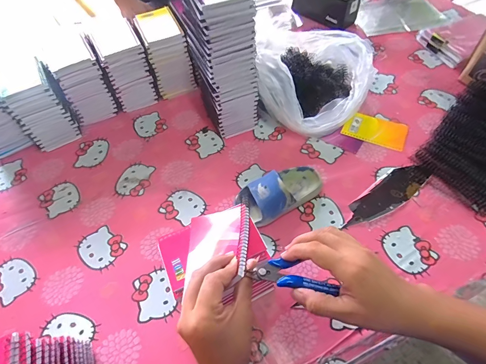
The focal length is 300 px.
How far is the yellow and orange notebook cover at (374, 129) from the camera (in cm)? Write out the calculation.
Endpoints: (345, 123), (405, 139)
Real span ≈ 13.8 cm
Apparent span = √((405 - 345)² + (139 - 123)²) = 62 px
Depth = focal length × real span / apparent span = 300 × 13.8 / 62 = 66.8 cm
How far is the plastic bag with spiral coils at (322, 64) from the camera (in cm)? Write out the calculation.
Endpoints: (259, 11), (334, 131)
Real span ≈ 32.8 cm
Apparent span = √((334 - 259)² + (131 - 11)²) = 142 px
Depth = focal length × real span / apparent span = 300 × 32.8 / 142 = 69.3 cm
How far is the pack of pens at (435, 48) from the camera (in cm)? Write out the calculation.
Endpoints: (419, 31), (459, 63)
Real span ≈ 13.4 cm
Apparent span = √((459 - 419)² + (63 - 31)²) = 51 px
Depth = focal length × real span / apparent span = 300 × 13.4 / 51 = 78.8 cm
